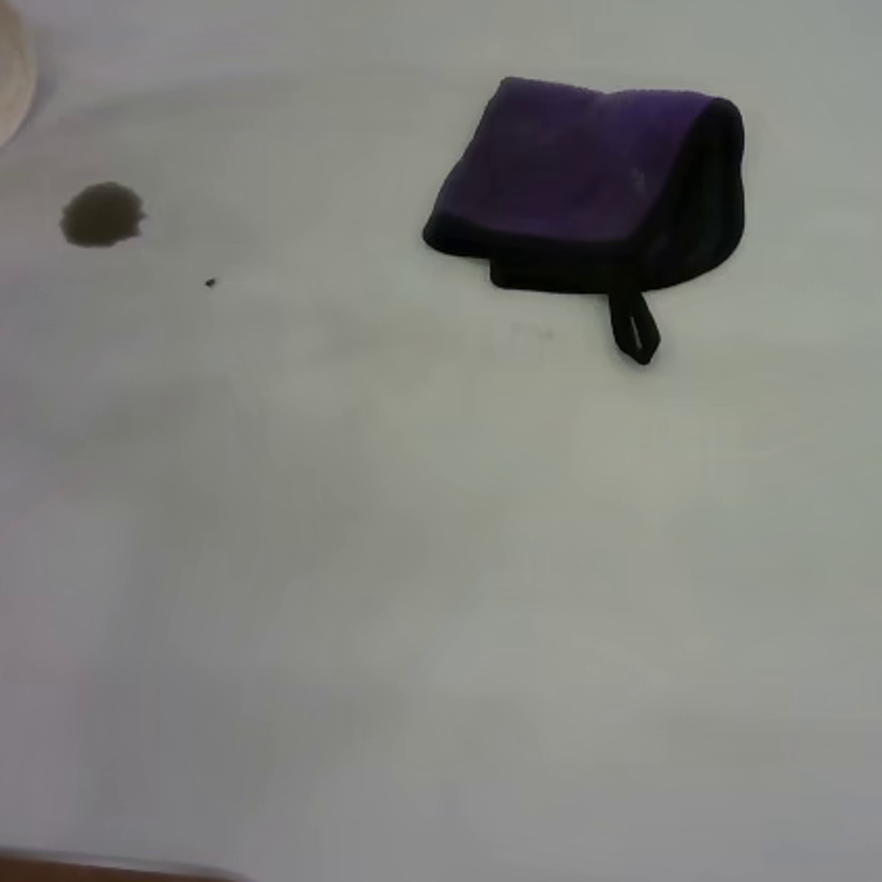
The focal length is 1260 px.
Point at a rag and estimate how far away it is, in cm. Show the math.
Position in the image: (586, 192)
Edges: (480, 120), (728, 257)
Apparent size = √((728 - 480)² + (257 - 120)²) = 283 px
Physical size ≈ 13.7 cm
Distance from the camera = focal length · physical size / apparent size = 1260 · 13.7 / 283 = 61.0 cm
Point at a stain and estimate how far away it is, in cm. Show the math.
Position in the image: (103, 213)
Edges: (61, 229), (140, 202)
Apparent size = √((140 - 61)² + (229 - 202)²) = 83 px
Physical size ≈ 3.6 cm
Distance from the camera = focal length · physical size / apparent size = 1260 · 3.6 / 83 = 54.7 cm
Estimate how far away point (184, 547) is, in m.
0.503
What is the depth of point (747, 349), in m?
0.548
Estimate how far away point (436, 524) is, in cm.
50.7
